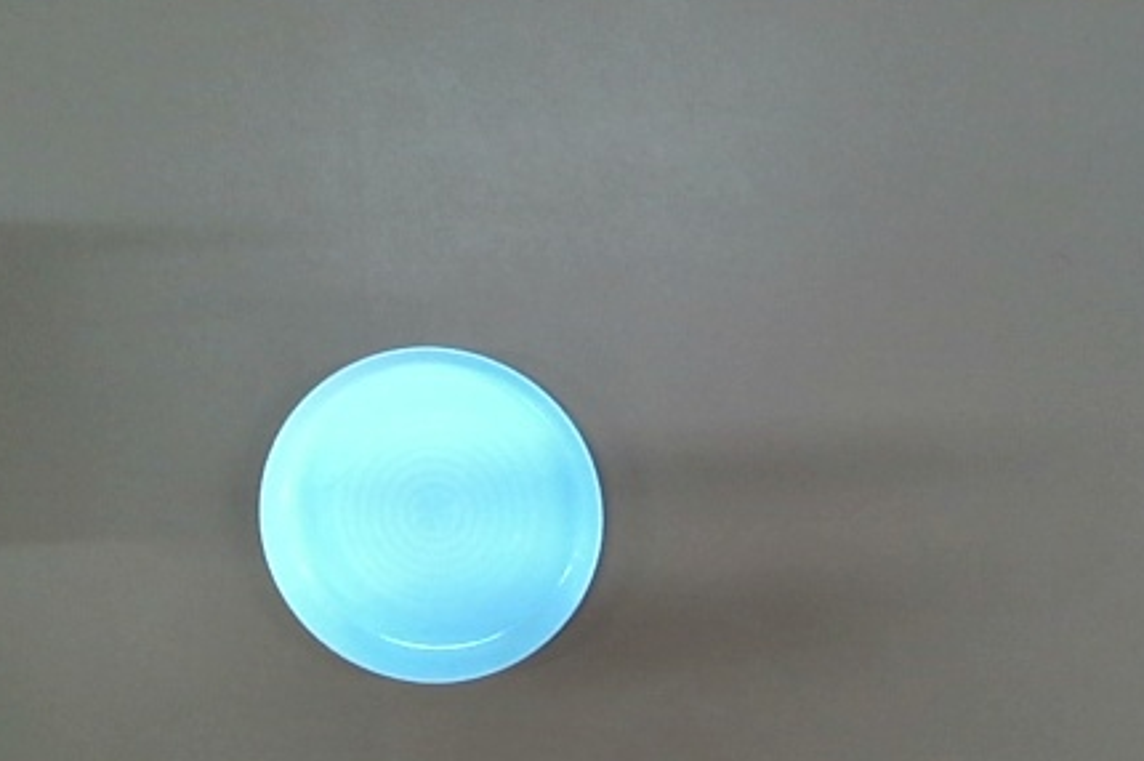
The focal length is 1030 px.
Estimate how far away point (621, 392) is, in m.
0.557
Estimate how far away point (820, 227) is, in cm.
54.0
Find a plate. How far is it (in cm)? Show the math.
Position in the image: (429, 485)
Endpoints: (309, 395), (552, 637)
Size in pixels = √((552 - 309)² + (637 - 395)²) = 343 px
Physical size ≈ 18.7 cm
Depth = focal length × physical size / size in pixels = 1030 × 18.7 / 343 = 56.2 cm
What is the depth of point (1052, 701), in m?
0.584
